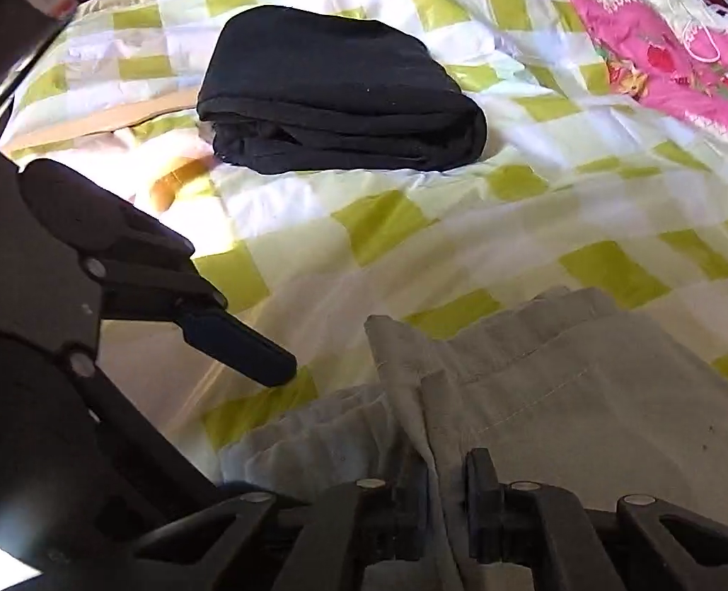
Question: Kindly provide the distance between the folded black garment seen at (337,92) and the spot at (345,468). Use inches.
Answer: Approximately 11.4 in.

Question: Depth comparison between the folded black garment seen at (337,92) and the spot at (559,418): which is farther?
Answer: The folded black garment seen at (337,92), it's more distant.

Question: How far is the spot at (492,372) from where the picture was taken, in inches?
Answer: About 6.9 in from the camera.

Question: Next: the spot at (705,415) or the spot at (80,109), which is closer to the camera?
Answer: The nearer one is the spot at (705,415).

